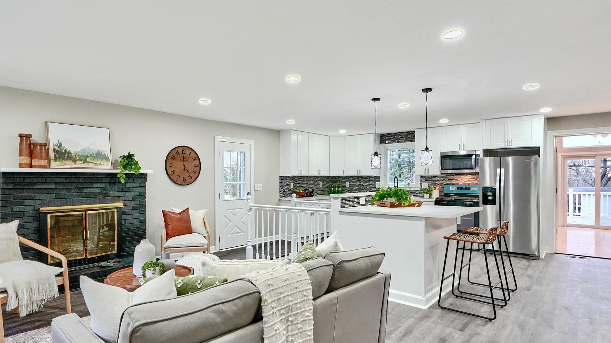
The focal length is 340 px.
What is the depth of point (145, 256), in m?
3.014
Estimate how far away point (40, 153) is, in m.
4.102
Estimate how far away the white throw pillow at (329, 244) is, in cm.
242.6
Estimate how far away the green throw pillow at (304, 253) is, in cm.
220.5
